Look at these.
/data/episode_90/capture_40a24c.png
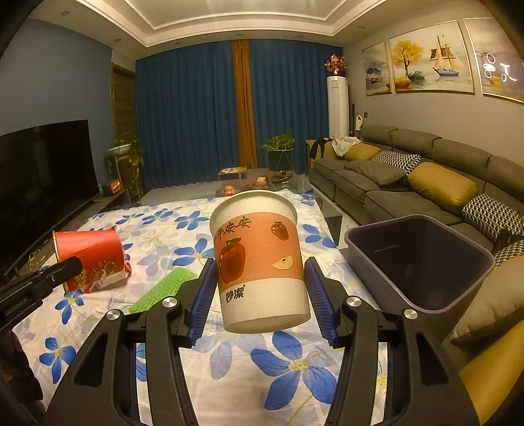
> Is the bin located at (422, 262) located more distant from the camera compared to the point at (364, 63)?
no
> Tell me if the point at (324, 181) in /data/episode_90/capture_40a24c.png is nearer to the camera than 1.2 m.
no
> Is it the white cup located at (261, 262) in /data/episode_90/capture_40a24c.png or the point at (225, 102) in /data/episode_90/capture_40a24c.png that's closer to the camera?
The white cup located at (261, 262) in /data/episode_90/capture_40a24c.png, by the look of it.
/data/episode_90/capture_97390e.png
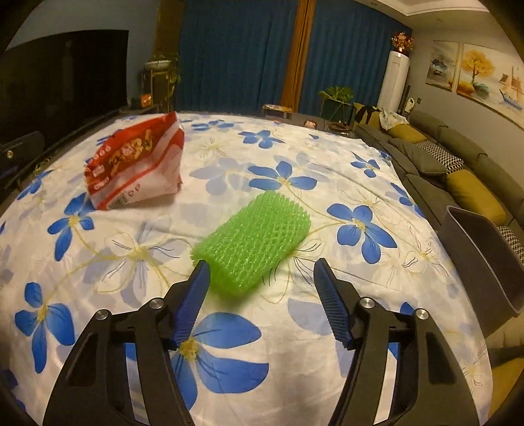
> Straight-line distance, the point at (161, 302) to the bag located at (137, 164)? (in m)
0.20 m
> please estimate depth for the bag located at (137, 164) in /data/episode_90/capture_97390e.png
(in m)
It's about 0.21 m away.
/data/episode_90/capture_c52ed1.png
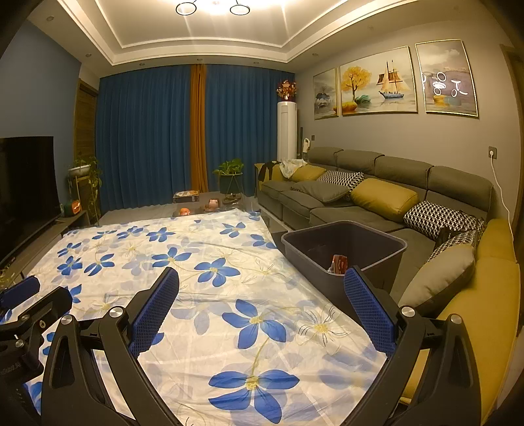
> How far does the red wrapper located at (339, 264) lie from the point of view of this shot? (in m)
Its depth is about 0.45 m.
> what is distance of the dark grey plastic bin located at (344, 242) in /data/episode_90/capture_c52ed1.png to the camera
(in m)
That's 0.55 m.
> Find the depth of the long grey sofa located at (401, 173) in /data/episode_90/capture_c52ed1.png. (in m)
Its depth is about 1.54 m.
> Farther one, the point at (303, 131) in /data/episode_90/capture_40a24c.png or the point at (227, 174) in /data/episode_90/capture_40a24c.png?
It's the point at (303, 131) in /data/episode_90/capture_40a24c.png.
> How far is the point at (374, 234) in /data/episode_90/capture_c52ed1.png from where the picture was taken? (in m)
0.46 m.
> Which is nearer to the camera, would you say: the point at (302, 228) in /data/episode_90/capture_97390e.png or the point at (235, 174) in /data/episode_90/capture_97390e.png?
It looks like the point at (302, 228) in /data/episode_90/capture_97390e.png is nearer.
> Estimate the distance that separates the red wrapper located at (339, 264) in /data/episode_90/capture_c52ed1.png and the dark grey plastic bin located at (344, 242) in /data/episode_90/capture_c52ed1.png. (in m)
About 0.12 m.
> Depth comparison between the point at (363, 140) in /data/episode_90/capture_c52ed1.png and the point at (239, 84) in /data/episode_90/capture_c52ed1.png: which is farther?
The farther one is the point at (239, 84) in /data/episode_90/capture_c52ed1.png.
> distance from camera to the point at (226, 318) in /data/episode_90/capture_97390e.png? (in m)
0.13 m, roughly.
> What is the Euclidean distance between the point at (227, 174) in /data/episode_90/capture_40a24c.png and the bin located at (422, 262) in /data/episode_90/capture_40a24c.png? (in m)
Just about 1.66 m.
